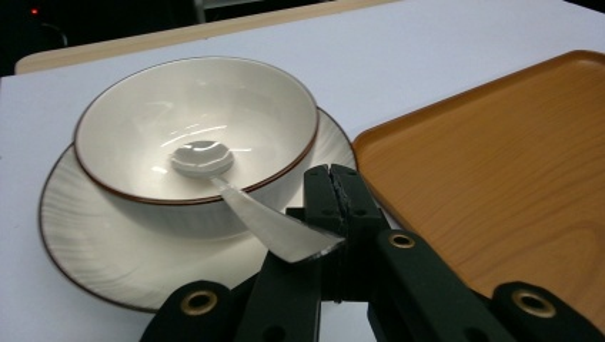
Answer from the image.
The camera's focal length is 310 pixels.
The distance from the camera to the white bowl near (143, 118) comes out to 0.178 metres.
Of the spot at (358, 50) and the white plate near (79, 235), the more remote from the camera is the spot at (358, 50).
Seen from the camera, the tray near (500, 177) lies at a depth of 0.234 metres.
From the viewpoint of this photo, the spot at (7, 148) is 0.238 metres away.
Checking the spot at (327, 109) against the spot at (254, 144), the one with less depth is the spot at (254, 144).
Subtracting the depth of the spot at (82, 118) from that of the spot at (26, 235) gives 0.040 metres.
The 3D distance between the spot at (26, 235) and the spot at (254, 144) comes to 0.150 metres.
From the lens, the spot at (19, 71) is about 0.350 metres away.
